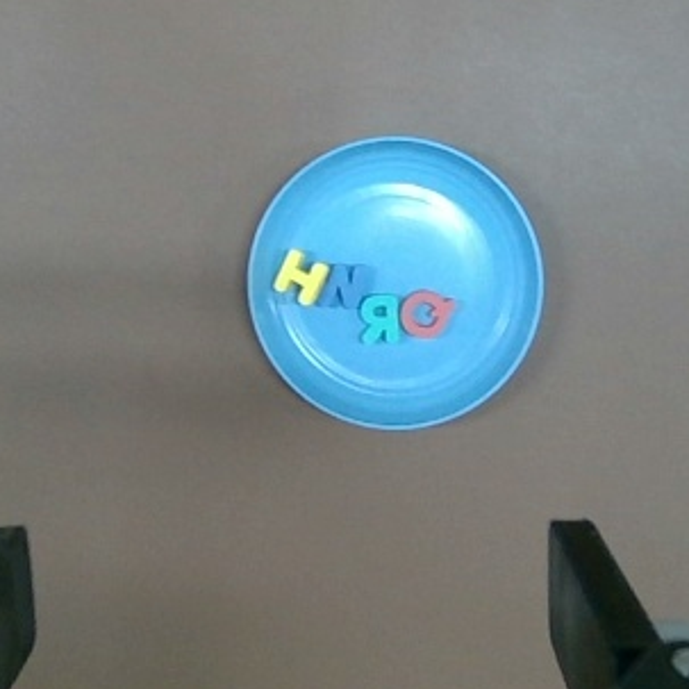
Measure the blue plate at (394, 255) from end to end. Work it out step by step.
Real size: about 19.8 cm
Edge pixels: (248, 283), (542, 283)
Size in the image = 542 - 248 = 294 px
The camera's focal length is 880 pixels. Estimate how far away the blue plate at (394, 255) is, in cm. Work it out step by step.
Distance from the camera = focal length * real size / size in the image = 880 * 19.8 / 294 = 59.3 cm
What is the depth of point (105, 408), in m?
0.64
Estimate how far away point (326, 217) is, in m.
0.61
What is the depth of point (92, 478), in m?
0.64
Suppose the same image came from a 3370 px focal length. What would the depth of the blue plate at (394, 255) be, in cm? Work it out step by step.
Distance from the camera = focal length * real size / size in the image = 3370 * 19.8 / 294 = 227.0 cm
